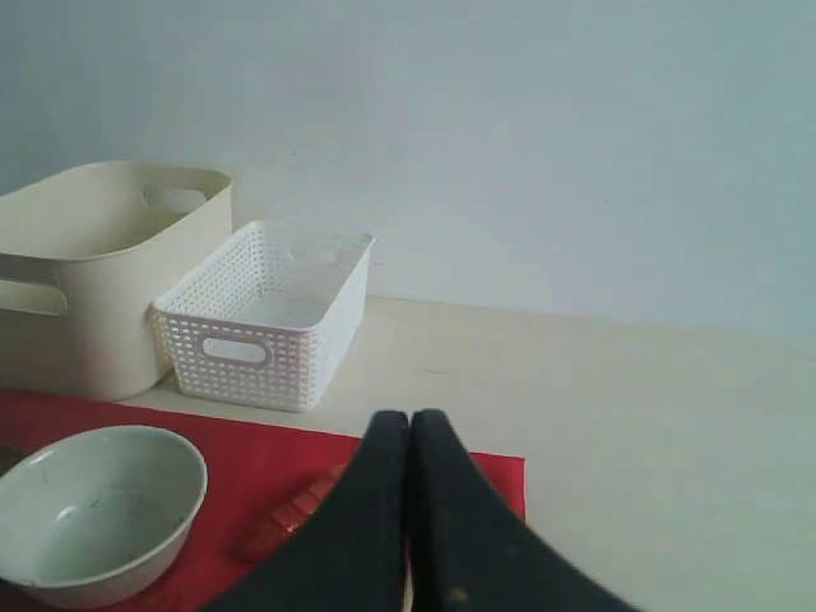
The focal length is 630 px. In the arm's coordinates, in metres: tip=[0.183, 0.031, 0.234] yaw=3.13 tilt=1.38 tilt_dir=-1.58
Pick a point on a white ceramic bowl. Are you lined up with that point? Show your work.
White ceramic bowl: at (100, 506)
Spot straight below the gripper: below the picture
Offset right in the picture ≈ -0.202 m
Offset up in the picture ≈ 0.205 m
Picture right, in the arm's axes = (cos(yaw), sin(yaw)) = (cos(3.13), sin(3.13)) = (-1.000, 0.012)
Picture up, in the arm's axes = (-sin(yaw), cos(yaw)) = (-0.012, -1.000)
Move = offset right * picture right + offset up * picture up = -0.202 * (-1.000, 0.012) + 0.205 * (-0.012, -1.000) = (0.200, -0.207) m
Target = tip + move = (0.183, 0.031) + (0.200, -0.207) = (0.383, -0.176) m
Distance to move = sqrt(0.200^2 + (-0.207)^2) = 0.288 m
Lined up (within 0.02 m)? 0.288 >= 0.02, so no
